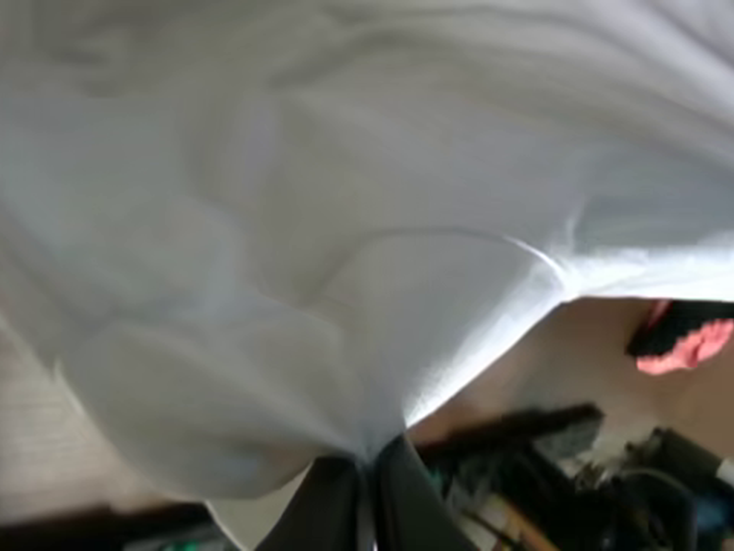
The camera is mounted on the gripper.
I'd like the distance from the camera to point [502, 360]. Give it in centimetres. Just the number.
50.6
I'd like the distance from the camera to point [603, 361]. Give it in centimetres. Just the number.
64.9
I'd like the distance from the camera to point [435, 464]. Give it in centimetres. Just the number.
47.6
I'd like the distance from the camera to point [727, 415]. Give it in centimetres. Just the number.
87.4
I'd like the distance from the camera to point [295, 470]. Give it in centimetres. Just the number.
10.2
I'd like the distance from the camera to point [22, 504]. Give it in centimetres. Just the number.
27.6
